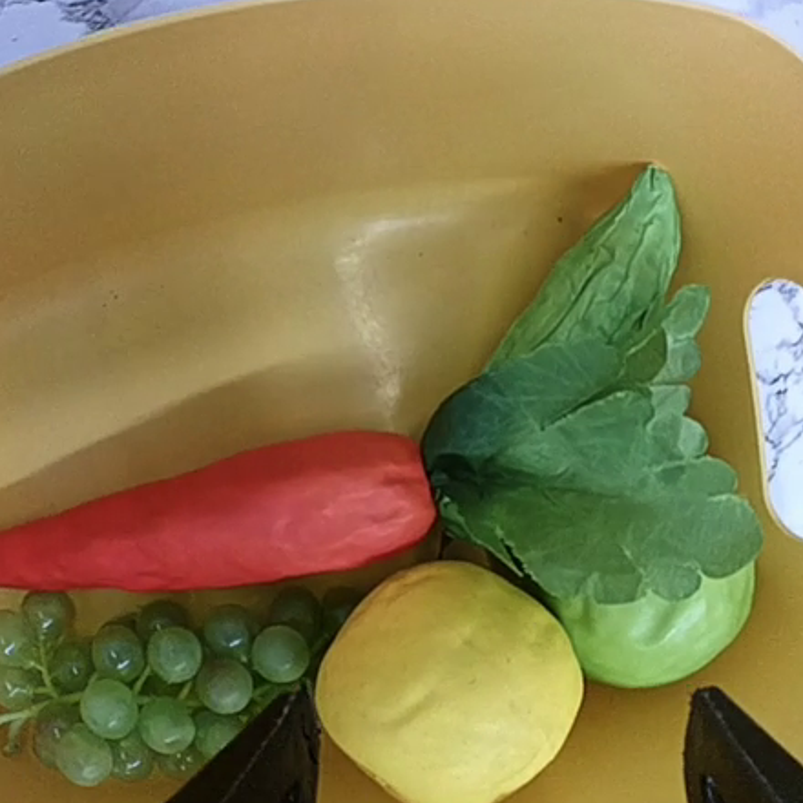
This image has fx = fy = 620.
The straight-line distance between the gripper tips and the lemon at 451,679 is 5.4cm.
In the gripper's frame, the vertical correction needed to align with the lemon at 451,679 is 3.5cm down.
